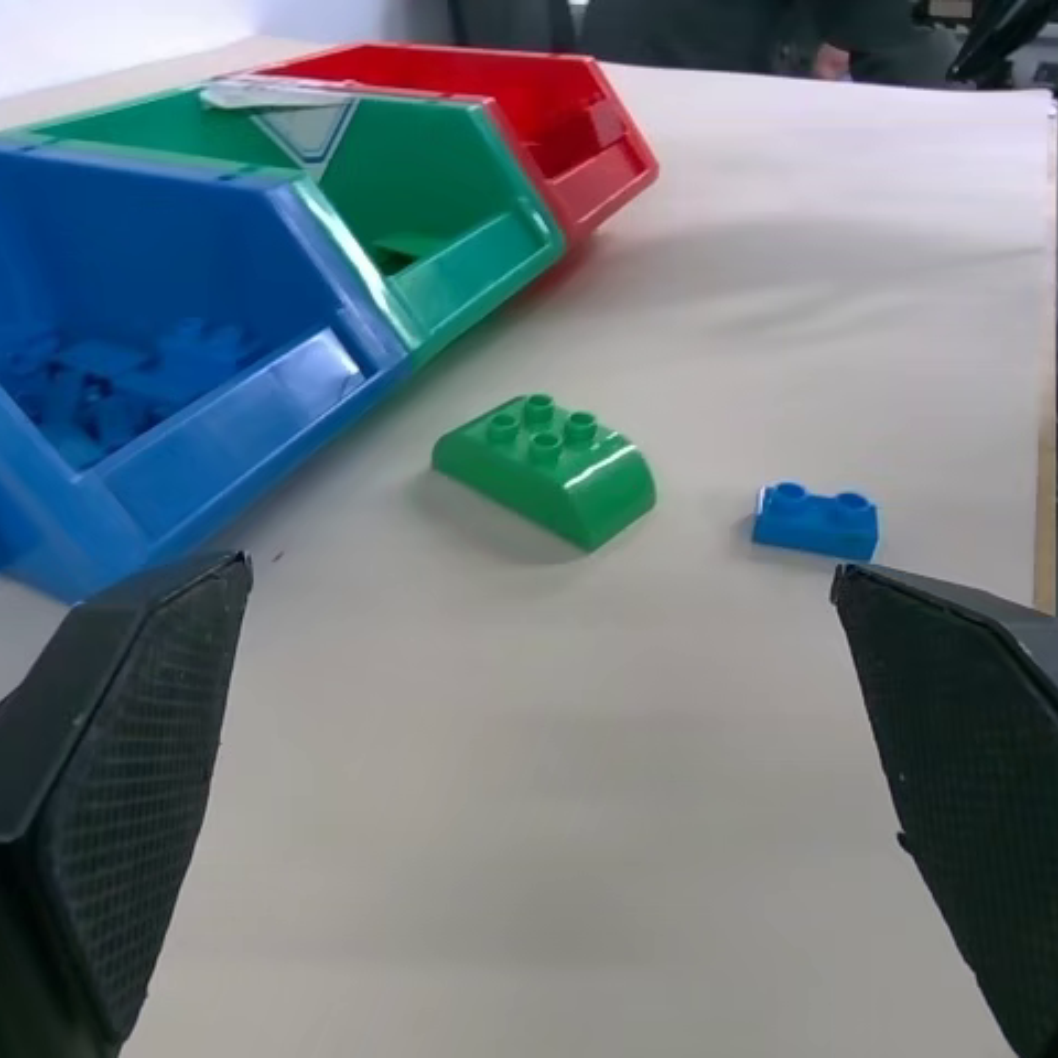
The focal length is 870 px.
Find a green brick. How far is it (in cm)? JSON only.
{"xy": [554, 463], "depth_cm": 24.3}
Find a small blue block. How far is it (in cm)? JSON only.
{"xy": [838, 527], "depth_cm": 22.9}
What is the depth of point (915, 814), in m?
0.08
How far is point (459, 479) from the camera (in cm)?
26.4
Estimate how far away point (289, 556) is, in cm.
24.3
